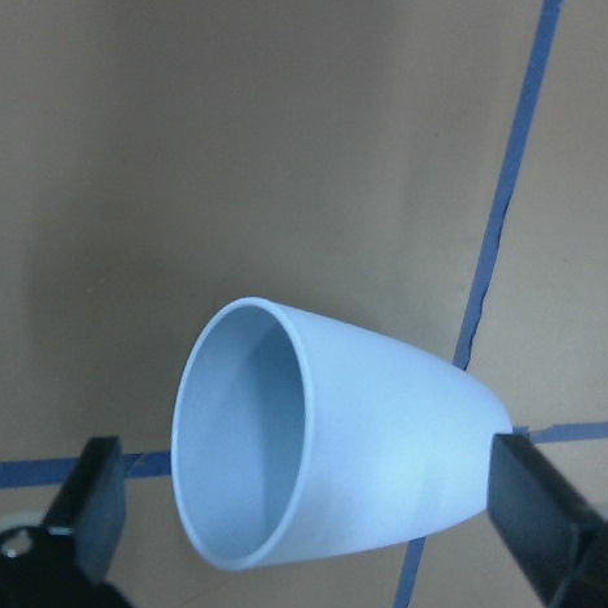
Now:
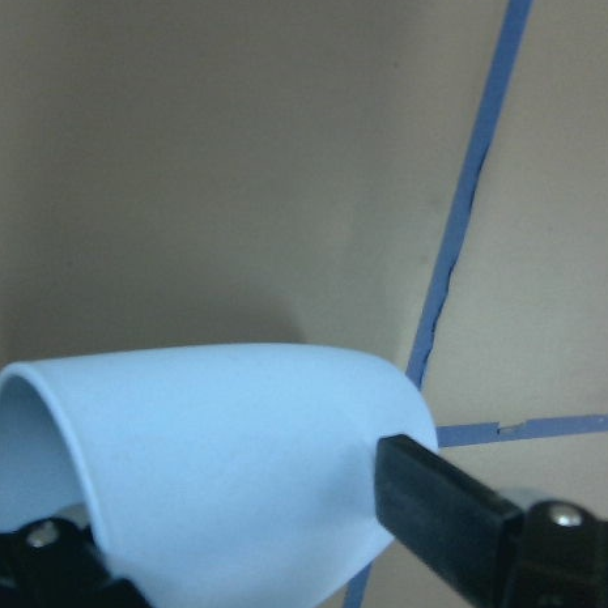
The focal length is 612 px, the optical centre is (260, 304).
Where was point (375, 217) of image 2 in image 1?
[422, 253]
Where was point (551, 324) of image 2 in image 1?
[570, 341]
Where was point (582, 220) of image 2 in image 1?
[593, 251]
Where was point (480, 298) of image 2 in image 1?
[509, 319]
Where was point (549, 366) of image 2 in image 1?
[570, 378]
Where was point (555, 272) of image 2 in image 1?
[571, 296]
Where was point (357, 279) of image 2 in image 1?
[407, 303]
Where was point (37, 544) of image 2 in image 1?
on the gripper
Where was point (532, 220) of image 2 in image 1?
[551, 252]
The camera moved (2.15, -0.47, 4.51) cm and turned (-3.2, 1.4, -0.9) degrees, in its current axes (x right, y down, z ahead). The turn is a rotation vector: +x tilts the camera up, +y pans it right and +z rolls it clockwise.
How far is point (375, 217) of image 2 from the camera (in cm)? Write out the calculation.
In image 1: (422, 253)
Lens distortion: small
Without the rotation = (422, 253) rotated by (3.2, -1.4, 0.9) degrees = (408, 221)
Parallax in x = 408 - 375 = 33 px
Pixels from centre = 408 - 260 = 148 px
Depth = (focal length * move right - pixels from centre * move ahead) / parallax = (612 * 2.15 - 148 * 4.51) / 33 = (1315.8 - 667.48) / 33 = 648.32 / 33 = 19.6 cm
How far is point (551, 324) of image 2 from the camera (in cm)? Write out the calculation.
In image 1: (570, 341)
Lens distortion: small
Without the rotation = (570, 341) rotated by (3.2, -1.4, 0.9) degrees = (550, 311)
Parallax in y = 311 - 324 = -13 px
Pixels from centre = 311 - 304 = 7 px
Depth = (focal length * move down - pixels from centre * move ahead) / parallax = (612 * (-0.47) - 7 * 4.51) / (-13) = (-287.64 - 31.57) / (-13) = -319.21 / (-13) = 24.6 cm
